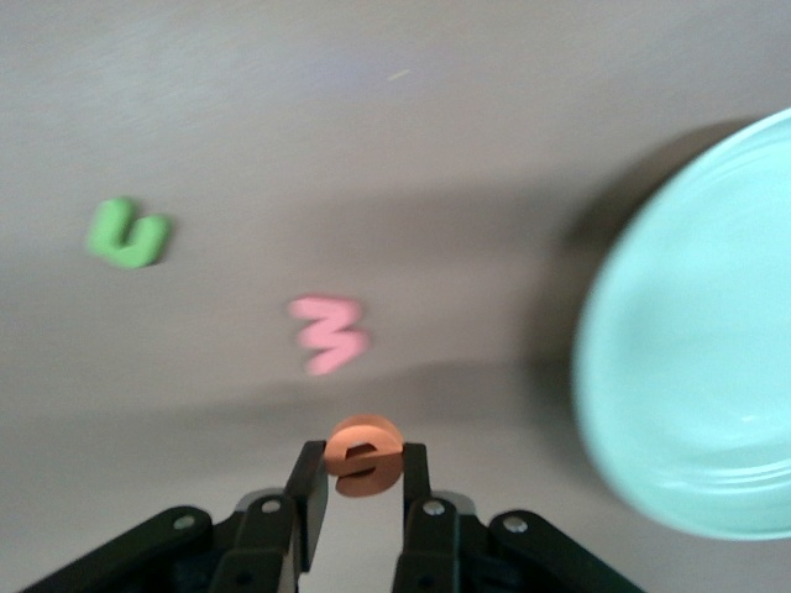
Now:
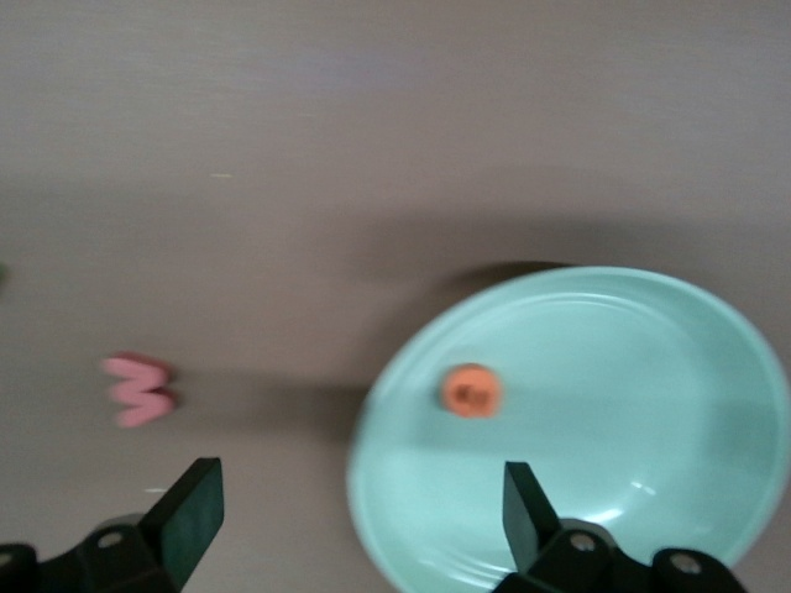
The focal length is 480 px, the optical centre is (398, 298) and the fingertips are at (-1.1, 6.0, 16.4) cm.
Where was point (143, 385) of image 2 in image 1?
[335, 324]
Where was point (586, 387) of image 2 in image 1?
out of view
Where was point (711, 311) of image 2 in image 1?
out of view
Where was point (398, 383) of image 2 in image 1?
[624, 277]
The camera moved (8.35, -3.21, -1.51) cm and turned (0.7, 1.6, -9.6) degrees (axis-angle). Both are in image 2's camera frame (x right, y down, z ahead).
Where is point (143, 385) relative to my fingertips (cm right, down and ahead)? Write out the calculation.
Same point in image 1: (335, 324)
Lens distortion: small
Without the rotation = (335, 324) rotated by (-0.7, -1.6, 9.6) degrees = (317, 318)
Shift in x = 317 - 143 = 174 px
Pixels from centre = 317 - 398 = -81 px
Depth = (focal length * move right - pixels from centre * move ahead) / shift = (480 * 8.35 - (-81) * (-1.51)) / 174 = (4008 - 122.31) / 174 = 3885.69 / 174 = 22.3 cm
Right of the camera = (x - centre x) * depth / focal length = (143 - 398) * 22.3 / 480 = -11.8 cm
Down from the camera = (y - centre y) * depth / focal length = (385 - 298) * 22.3 / 480 = 4.0 cm
From the fingertips = (right, down, depth) - fingertips = (-11.8, 4.0, 22.3) - (-1.1, 6.0, 16.4) = (-10.7, -2.0, 5.9) cm
Is that point where the fingertips would close? no
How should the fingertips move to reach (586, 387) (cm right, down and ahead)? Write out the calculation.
Same point in image 1: out of view, so can't triangulate
Depth ~ 22.6 cm
Right of the camera = (x - centre x) * depth / focal length = (586 - 398) * 22.6 / 480 = 8.9 cm
Down from the camera = (y - centre y) * depth / focal length = (387 - 298) * 22.6 / 480 = 4.2 cm
From the fingertips = (right, down, depth) - fingertips = (8.9, 4.2, 22.6) - (-1.1, 6.0, 16.4) = (10.0, -1.8, 6.2) cm
Is that point where the fingertips would close? no
